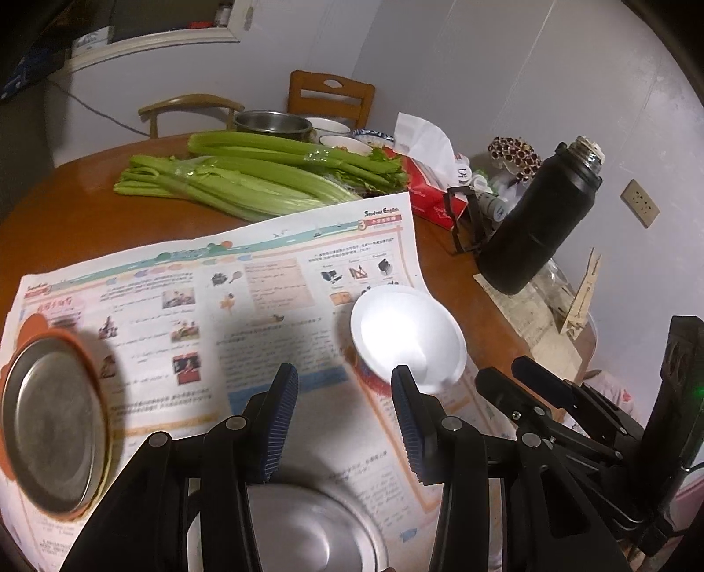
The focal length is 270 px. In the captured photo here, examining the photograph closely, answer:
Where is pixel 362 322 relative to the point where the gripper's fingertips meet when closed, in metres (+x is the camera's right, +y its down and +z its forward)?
(0.013, -0.017, 0.096)

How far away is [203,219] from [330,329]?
22.1 centimetres

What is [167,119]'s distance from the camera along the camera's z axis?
2.639 feet

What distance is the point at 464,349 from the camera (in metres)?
0.226

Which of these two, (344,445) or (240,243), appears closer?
(344,445)

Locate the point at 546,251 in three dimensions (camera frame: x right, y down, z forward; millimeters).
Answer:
(304, -76, 328)

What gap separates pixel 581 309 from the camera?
38.5 cm

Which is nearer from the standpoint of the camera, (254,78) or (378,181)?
(378,181)

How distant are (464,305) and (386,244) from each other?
13.9 cm

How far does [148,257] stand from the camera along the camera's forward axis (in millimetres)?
243

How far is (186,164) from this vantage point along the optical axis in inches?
11.33

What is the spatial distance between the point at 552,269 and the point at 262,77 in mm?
1345

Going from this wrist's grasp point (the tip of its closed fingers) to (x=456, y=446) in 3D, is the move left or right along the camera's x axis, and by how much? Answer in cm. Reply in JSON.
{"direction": "right", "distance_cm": 3.2}

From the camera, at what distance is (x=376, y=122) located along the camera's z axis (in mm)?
1073

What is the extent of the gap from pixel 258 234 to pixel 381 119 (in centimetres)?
109.0

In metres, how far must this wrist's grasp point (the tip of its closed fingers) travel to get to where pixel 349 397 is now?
0.105

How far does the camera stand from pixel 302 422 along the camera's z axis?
7.80 inches

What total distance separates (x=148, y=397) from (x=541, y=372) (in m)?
0.303

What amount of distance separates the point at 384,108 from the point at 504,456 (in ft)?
4.326

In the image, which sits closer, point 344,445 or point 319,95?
point 344,445

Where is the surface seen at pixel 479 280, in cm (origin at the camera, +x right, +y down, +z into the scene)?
(21.6, -3.3, 40.6)

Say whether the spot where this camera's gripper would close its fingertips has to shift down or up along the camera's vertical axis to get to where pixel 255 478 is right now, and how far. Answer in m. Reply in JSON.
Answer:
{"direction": "down", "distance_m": 0.017}

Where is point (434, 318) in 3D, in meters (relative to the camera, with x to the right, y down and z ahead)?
(0.084, 0.017, 0.254)

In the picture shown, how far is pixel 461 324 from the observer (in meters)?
0.327

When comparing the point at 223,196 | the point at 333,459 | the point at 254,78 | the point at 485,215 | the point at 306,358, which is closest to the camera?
the point at 333,459

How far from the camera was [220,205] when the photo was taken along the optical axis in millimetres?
308

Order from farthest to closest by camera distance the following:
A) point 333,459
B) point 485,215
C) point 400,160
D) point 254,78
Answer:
1. point 254,78
2. point 485,215
3. point 400,160
4. point 333,459
